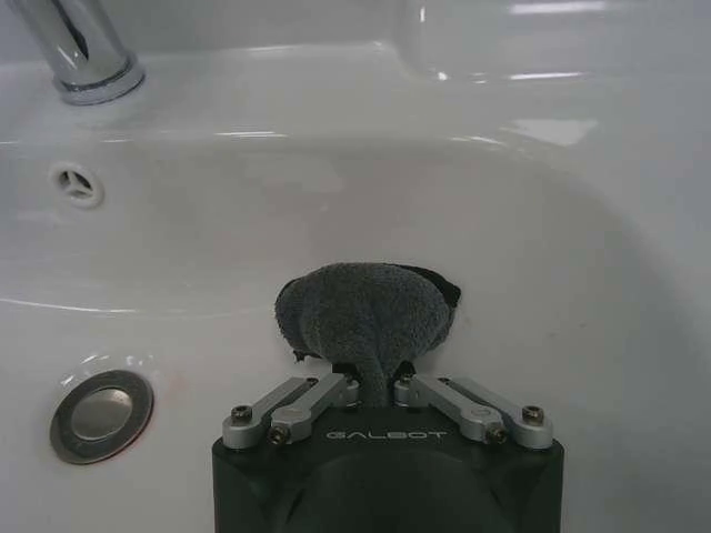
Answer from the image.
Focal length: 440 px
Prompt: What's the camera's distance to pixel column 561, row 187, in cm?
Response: 17.5 cm

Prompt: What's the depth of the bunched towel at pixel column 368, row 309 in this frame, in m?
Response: 0.178 m

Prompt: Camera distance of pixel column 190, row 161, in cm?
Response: 23.0 cm

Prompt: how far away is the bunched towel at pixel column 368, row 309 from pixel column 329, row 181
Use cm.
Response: 7.9 cm

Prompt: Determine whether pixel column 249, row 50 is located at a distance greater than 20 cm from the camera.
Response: yes

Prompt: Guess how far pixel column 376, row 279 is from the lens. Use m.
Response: 0.183 m

